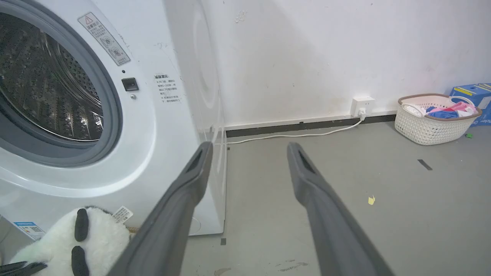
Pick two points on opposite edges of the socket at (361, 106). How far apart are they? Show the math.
Actual size ≈ 10.3 cm
Edge pixels: (351, 106), (373, 106)
Apparent size = 373 - 351 = 22 px
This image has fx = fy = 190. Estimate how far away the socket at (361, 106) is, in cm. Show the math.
Distance = focal length * actual size / apparent size = 190 * 10.3 / 22 = 89.0 cm
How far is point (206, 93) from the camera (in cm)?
47.5
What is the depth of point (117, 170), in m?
0.418
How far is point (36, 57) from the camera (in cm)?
47.5
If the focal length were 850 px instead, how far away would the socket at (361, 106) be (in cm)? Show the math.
Distance = focal length * actual size / apparent size = 850 * 10.3 / 22 = 398.0 cm
